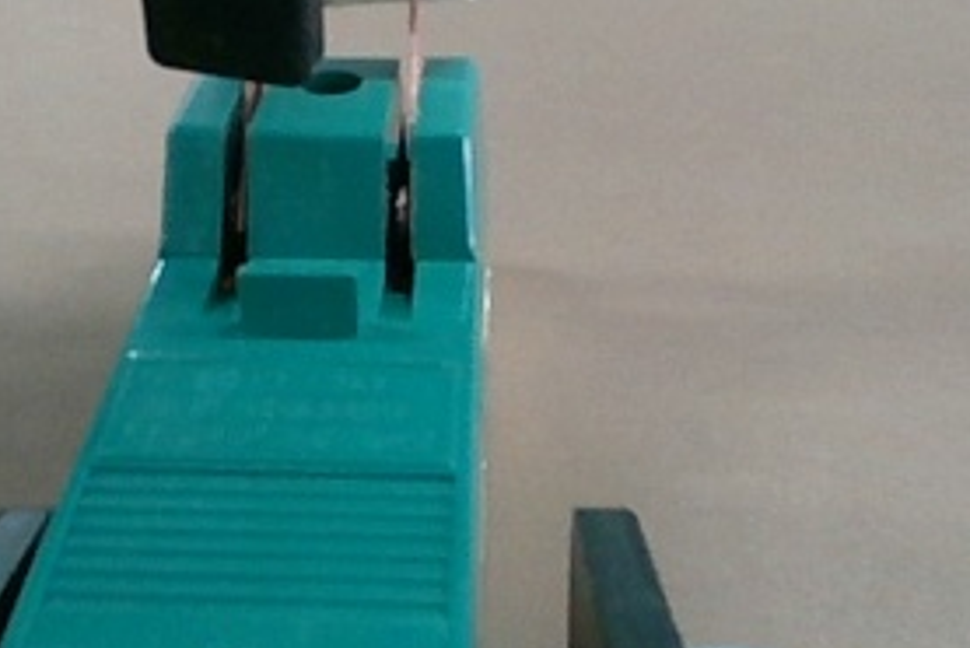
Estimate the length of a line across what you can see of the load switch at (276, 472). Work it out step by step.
True span ≈ 4.4 cm
Opposite edges: (72, 469), (481, 477)
Span in pixels = sqrt((481 - 72)^2 + (477 - 469)^2) = 409 px
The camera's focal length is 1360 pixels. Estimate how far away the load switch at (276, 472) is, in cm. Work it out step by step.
Distance from the camera = focal length * true span / span in pixels = 1360 * 4.4 / 409 = 14.6 cm
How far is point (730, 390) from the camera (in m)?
0.206
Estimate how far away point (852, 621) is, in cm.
16.3
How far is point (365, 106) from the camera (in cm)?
18.8
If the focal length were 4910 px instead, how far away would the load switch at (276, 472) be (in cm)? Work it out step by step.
Distance from the camera = focal length * true span / span in pixels = 4910 * 4.4 / 409 = 52.8 cm
